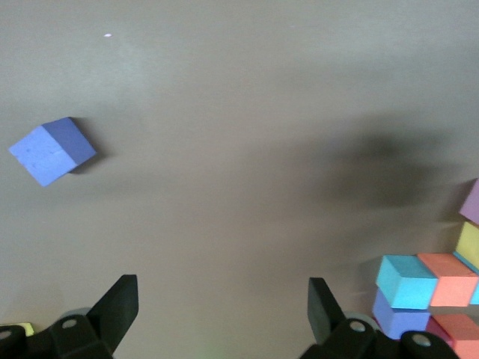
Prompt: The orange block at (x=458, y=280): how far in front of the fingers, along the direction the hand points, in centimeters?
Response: 26.9 centimeters

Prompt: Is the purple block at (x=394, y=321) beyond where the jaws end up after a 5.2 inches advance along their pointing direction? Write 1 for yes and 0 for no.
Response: 1

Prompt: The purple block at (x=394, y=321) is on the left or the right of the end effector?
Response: right

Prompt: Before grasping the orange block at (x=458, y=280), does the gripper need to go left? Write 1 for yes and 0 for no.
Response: 0

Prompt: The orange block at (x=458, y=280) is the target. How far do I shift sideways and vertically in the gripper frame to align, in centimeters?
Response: 34.2 centimeters right / 11.2 centimeters down

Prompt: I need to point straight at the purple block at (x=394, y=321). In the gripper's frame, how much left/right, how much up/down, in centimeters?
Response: 25.9 centimeters right / 19.1 centimeters down

